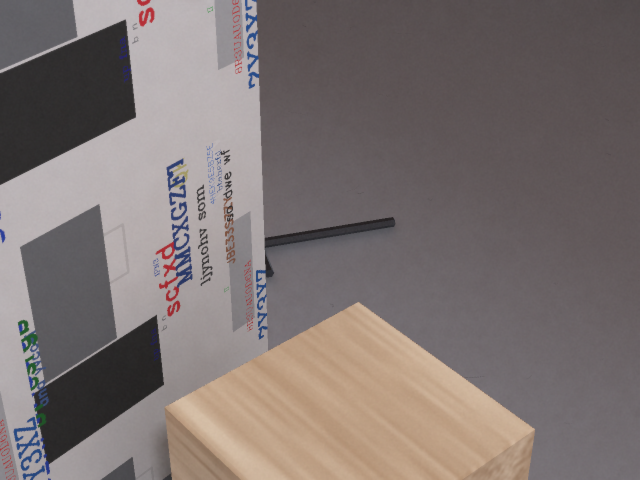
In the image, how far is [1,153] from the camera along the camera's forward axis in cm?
23.0

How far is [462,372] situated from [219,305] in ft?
0.279

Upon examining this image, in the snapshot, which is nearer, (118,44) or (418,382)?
(118,44)

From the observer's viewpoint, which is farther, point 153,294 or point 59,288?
point 153,294

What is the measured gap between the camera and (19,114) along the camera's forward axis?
0.229 m

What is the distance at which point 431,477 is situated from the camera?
9.51 inches

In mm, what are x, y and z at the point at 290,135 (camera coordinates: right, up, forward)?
(-11, 40, 460)

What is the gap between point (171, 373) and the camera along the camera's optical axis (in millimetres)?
300

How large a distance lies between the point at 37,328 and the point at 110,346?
0.025 metres

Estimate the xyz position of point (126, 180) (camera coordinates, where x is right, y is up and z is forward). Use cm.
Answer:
(-4.2, 1.3, 25.9)

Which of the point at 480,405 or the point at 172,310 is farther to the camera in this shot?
the point at 172,310

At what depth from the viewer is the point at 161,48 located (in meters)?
0.252

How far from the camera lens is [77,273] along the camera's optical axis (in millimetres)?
259

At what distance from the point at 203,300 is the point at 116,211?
46 mm

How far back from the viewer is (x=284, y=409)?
0.844 ft

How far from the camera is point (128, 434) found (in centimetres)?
29.6

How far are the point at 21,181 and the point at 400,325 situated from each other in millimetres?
161

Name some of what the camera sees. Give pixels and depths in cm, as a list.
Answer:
- hex key (323, 234): 40.4 cm
